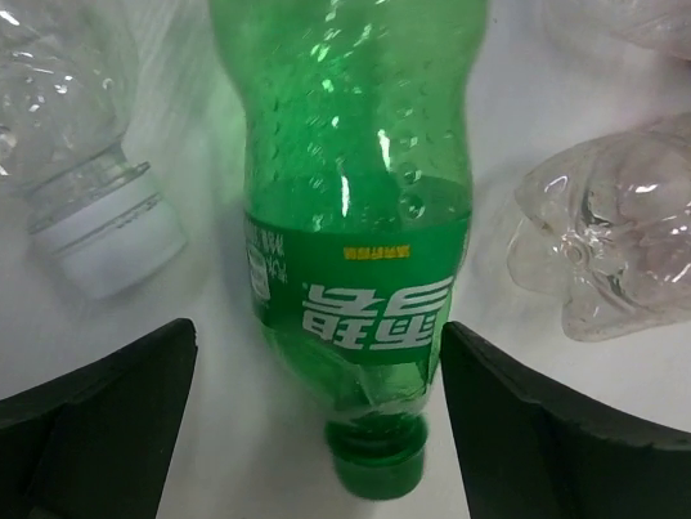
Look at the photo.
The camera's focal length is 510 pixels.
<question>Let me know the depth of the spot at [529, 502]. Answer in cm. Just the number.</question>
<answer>8.0</answer>
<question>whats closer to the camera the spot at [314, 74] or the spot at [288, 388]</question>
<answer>spot at [314, 74]</answer>
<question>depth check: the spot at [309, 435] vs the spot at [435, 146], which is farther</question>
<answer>spot at [309, 435]</answer>
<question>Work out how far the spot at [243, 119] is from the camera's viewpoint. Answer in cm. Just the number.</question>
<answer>15.1</answer>
